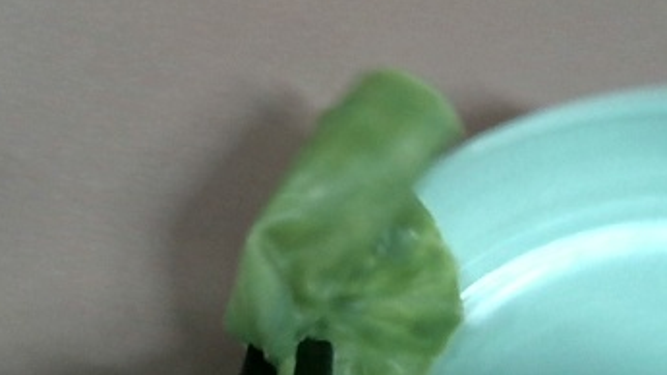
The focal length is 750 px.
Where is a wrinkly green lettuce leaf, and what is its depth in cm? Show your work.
Position in the image: (345, 259)
Edges: (276, 196), (461, 308)
Size in pixels = √((461 - 276)² + (308 - 196)²) = 216 px
Real size ≈ 4.8 cm
Depth = focal length × real size / size in pixels = 750 × 4.8 / 216 = 16.7 cm
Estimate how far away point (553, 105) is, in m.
0.199
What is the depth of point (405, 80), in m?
0.174
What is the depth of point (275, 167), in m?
0.174
